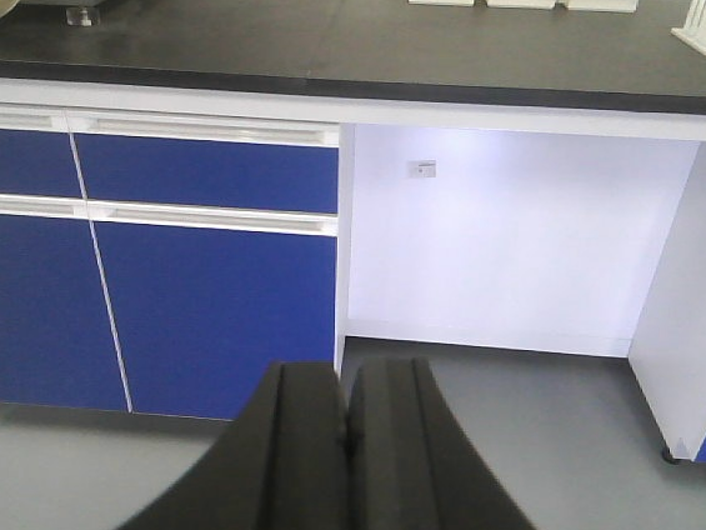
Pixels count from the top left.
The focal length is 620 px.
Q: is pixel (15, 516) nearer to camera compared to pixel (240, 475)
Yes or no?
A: no
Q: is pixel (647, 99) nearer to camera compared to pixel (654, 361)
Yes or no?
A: yes
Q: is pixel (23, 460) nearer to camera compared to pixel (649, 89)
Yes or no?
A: no
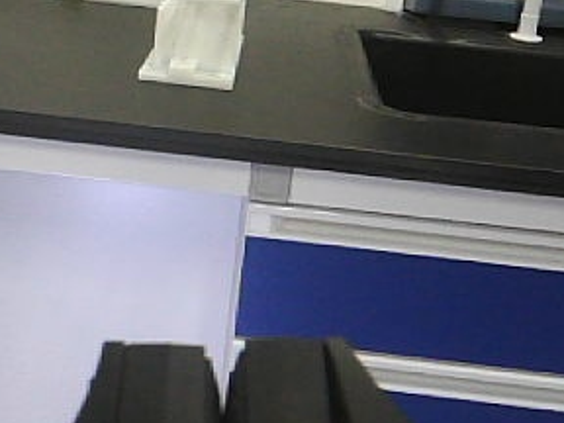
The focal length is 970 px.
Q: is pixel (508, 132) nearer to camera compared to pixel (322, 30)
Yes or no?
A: yes
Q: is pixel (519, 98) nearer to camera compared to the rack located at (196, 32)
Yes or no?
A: no
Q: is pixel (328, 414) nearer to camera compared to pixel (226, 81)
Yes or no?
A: yes
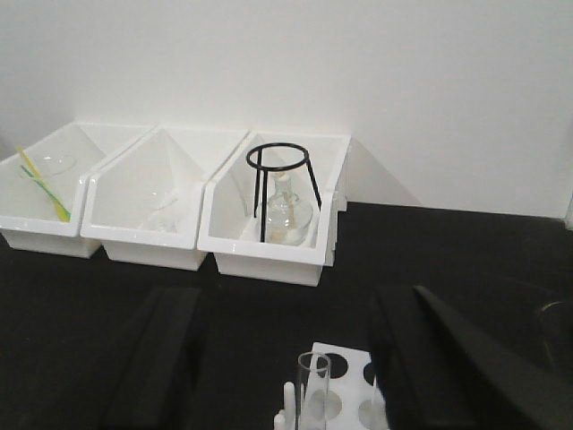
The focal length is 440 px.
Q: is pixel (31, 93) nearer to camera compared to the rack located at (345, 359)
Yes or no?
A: no
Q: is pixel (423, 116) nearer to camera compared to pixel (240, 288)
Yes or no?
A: no
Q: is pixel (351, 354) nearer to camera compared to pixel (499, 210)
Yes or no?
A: yes
